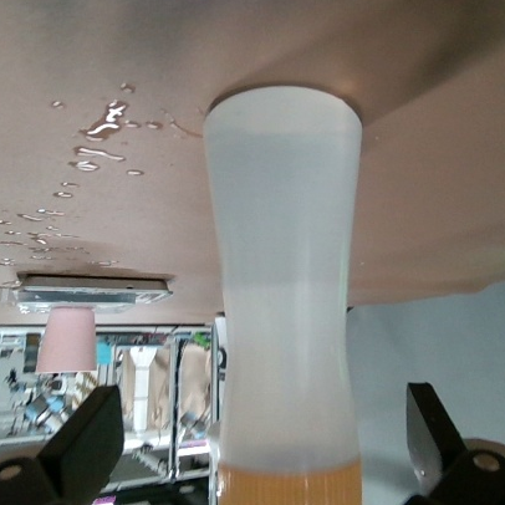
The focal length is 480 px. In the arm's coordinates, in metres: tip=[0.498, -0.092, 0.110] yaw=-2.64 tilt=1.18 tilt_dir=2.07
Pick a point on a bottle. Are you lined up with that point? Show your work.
Bottle: at (284, 287)
Where the gripper would land if it went straight down: (266, 389)
Offset right in the picture ~ 0.006 m
Offset up in the picture ~ -0.002 m
Picture right, in the arm's axes = (cos(yaw), sin(yaw)) = (cos(-2.64), sin(-2.64)) = (-0.877, -0.481)
Picture up, in the arm's axes = (-sin(yaw), cos(yaw)) = (0.481, -0.877)
Move = offset right * picture right + offset up * picture up = 0.006 * (-0.877, -0.481) + (-0.002) * (0.481, -0.877) = (-0.006, -0.001) m
New position = tip + move = (0.498, -0.092) + (-0.006, -0.001) = (0.492, -0.093) m
Length of the move = sqrt((-0.006)**2 + (-0.001)**2) = 0.006 m
Lined up (within 0.02 m)? 0.006 < 0.02, so yes
